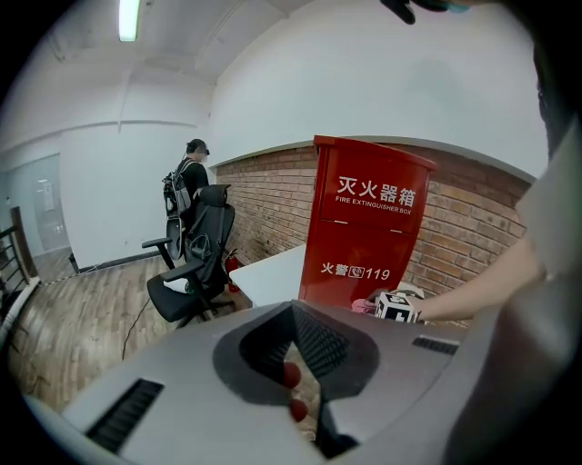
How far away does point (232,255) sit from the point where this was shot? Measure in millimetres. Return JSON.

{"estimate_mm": 1383}

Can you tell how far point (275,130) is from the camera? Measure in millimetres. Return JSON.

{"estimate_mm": 882}

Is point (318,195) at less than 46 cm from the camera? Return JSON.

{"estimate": true}

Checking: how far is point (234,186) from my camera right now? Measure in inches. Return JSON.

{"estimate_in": 67.7}

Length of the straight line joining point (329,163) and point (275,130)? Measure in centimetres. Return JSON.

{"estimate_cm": 83.8}

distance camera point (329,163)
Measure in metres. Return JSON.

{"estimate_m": 0.325}

